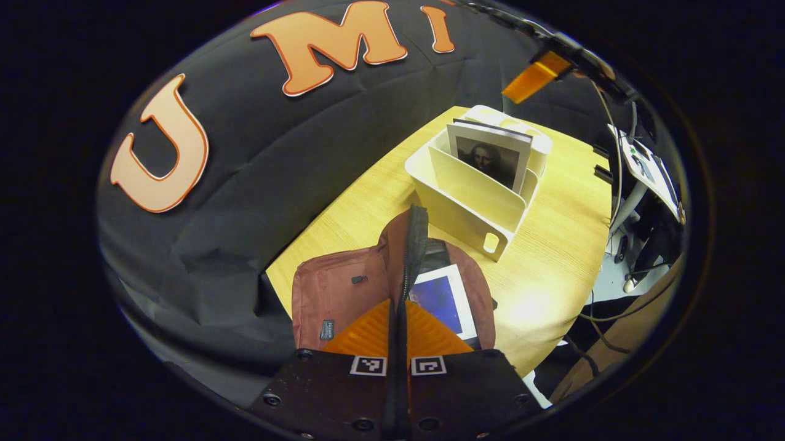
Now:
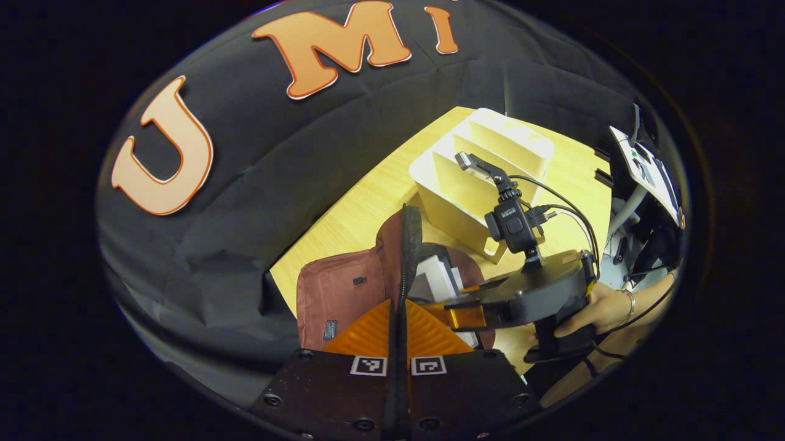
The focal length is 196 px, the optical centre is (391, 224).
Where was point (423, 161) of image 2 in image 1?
[419, 157]
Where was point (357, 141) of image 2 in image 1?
[353, 139]
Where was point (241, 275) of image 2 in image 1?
[236, 274]
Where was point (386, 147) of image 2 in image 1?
[382, 146]
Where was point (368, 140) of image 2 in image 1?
[365, 138]
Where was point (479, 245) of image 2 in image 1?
[478, 242]
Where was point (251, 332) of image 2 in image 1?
[246, 332]
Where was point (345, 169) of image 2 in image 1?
[341, 167]
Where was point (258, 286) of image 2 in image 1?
[253, 286]
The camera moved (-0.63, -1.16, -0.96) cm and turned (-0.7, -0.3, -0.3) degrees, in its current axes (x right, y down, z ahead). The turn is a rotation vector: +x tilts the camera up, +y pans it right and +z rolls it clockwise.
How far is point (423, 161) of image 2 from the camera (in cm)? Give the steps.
Match in image 1: (419, 157)
Lens distortion: too large to triangulate
Estimated depth ≈ 39.1 cm
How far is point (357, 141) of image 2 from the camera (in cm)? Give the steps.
Match in image 1: (353, 139)
Lens distortion: too large to triangulate
Estimated depth ≈ 52.0 cm
